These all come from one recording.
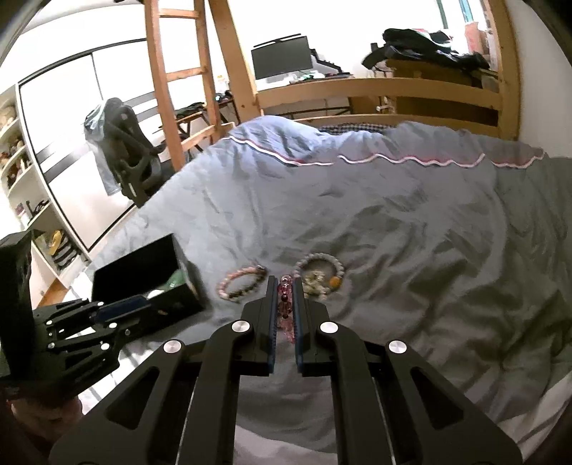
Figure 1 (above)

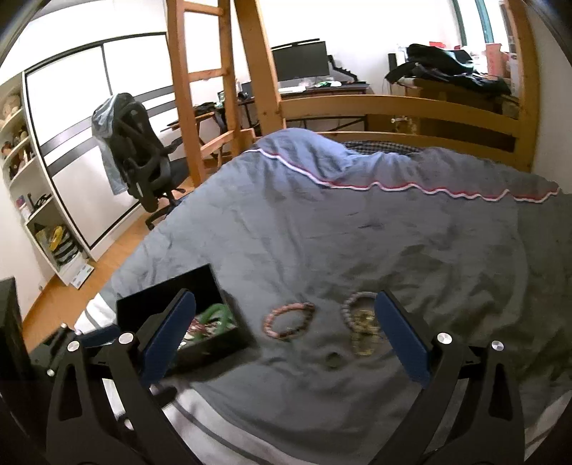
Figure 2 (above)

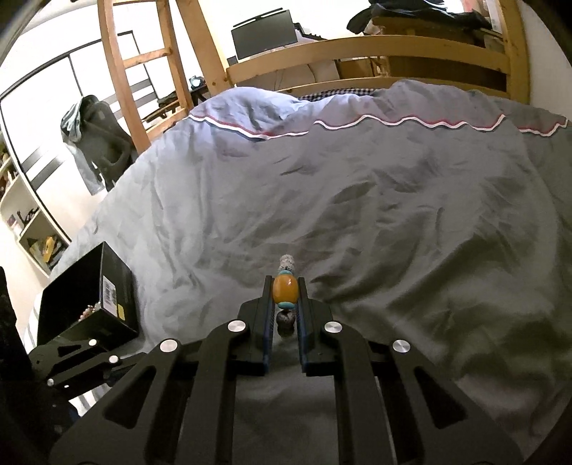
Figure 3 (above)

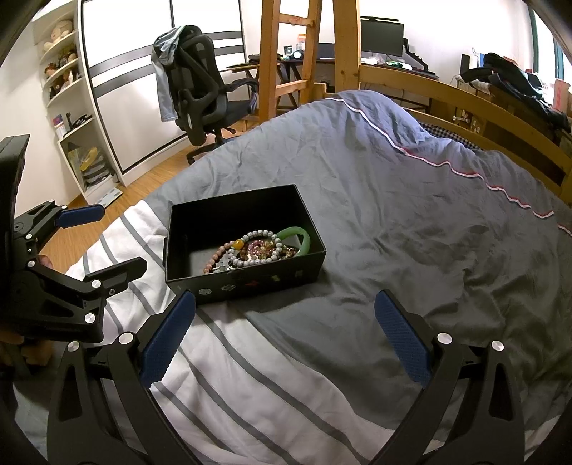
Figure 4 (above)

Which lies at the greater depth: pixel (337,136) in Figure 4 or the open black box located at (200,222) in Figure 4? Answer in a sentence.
From the camera's viewpoint, the farther of pixel (337,136) in Figure 4 and the open black box located at (200,222) in Figure 4 is pixel (337,136) in Figure 4.
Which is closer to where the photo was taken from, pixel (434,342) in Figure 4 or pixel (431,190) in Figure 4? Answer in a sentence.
From the camera's viewpoint, the closer of pixel (434,342) in Figure 4 and pixel (431,190) in Figure 4 is pixel (434,342) in Figure 4.
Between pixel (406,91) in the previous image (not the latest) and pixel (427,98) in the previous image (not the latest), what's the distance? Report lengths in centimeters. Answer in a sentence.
In the real scene, pixel (406,91) in the previous image (not the latest) and pixel (427,98) in the previous image (not the latest) are separated by 4.9 cm, point to point.
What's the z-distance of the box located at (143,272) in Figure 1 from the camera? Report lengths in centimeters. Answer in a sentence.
The distance from the camera to the box located at (143,272) in Figure 1 is 32.3 cm.
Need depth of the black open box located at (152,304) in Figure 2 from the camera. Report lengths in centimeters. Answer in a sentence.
The image puts the black open box located at (152,304) in Figure 2 at a depth of 29.1 cm.
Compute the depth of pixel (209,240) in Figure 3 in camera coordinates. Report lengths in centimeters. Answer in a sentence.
The estimated depth of pixel (209,240) in Figure 3 from the camera is 25.1 cm.
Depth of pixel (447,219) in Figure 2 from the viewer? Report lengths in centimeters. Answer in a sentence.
The camera is separated from pixel (447,219) in Figure 2 by 34.6 cm.
